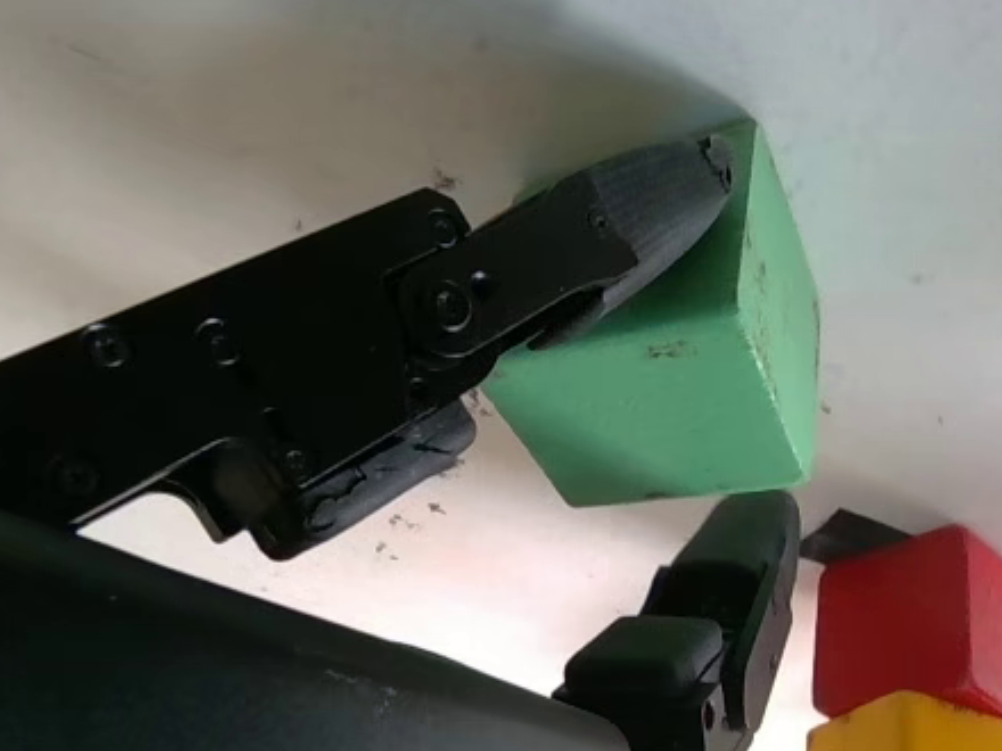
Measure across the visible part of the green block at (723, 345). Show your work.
True size ≈ 6.5 cm
Opposite edges: (575, 505), (806, 257)
Size in the image = √((806 − 575)² + (505 − 257)²) = 339 px
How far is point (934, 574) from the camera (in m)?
0.240
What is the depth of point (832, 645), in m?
0.254
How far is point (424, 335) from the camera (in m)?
0.094
